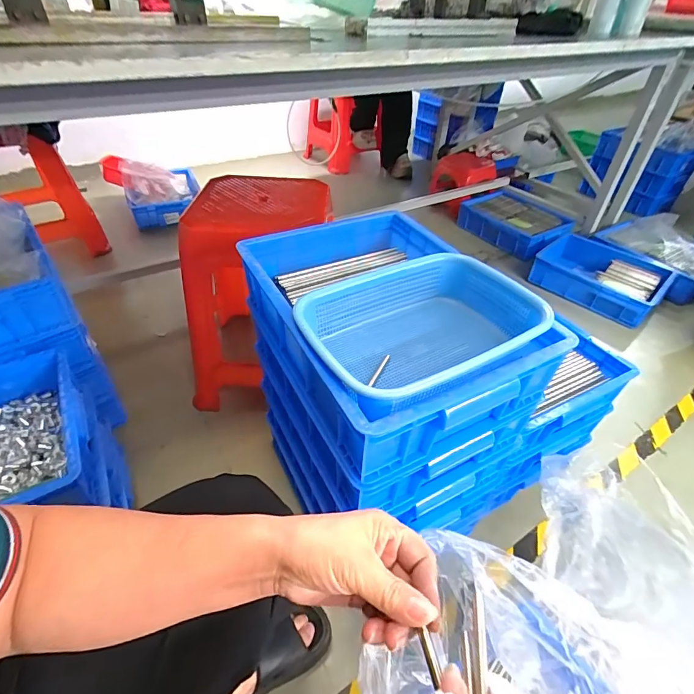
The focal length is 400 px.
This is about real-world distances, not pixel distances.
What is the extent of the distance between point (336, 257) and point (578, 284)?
1086 millimetres

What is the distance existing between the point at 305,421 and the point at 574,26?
1405 millimetres

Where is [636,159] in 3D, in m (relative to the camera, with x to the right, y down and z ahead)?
(1.169, -0.757, 1.608)

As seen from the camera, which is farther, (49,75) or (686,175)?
(686,175)

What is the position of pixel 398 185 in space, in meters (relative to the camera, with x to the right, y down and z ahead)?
(0.298, -0.938, 2.319)

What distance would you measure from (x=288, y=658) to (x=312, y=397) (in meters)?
0.392

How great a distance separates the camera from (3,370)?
2.248ft

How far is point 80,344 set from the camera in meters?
0.792

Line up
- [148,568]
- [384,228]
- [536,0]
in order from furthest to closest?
[536,0] > [384,228] > [148,568]

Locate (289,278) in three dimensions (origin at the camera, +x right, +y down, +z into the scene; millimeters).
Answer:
(-95, -113, 656)

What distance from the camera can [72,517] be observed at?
0.309 metres

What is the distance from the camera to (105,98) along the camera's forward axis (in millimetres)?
546

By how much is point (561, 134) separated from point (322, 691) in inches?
108.79

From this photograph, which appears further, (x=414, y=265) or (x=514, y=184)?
(x=514, y=184)

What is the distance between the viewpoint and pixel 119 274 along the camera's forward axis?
1221 mm

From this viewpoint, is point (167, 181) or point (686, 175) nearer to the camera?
point (167, 181)

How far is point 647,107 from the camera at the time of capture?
56.00 inches

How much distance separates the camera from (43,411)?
67.4 cm

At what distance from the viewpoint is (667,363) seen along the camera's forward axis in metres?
1.189

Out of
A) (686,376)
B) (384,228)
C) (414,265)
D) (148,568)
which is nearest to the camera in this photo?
(148,568)

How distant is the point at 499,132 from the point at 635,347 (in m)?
1.344

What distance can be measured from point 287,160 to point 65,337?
1973 millimetres

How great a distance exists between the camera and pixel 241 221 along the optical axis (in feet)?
2.555
